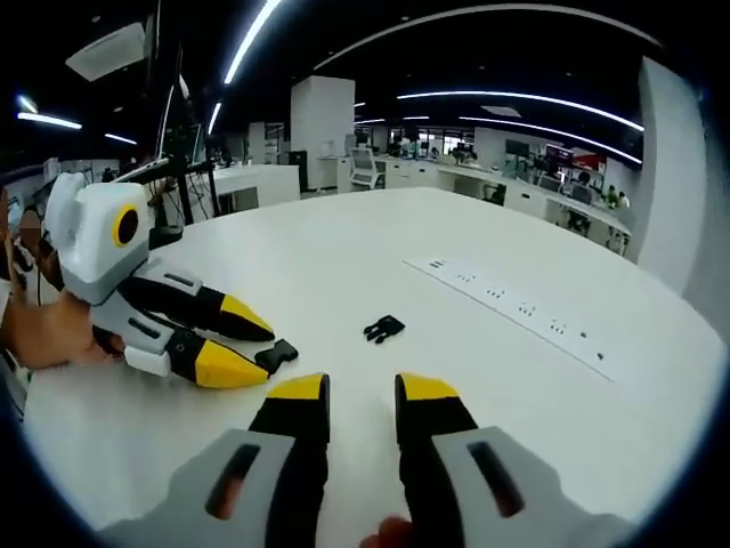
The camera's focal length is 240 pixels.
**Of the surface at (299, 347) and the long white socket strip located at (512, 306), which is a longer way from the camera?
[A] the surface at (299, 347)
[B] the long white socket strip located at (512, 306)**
B

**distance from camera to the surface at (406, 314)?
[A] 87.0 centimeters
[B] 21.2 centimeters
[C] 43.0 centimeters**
B

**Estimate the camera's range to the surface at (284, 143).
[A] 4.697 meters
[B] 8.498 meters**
A

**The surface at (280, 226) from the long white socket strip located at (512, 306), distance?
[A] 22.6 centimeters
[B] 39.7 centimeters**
B

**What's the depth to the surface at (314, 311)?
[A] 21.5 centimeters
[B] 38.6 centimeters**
A

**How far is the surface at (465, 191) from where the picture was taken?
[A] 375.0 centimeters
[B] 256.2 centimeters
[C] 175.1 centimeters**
B

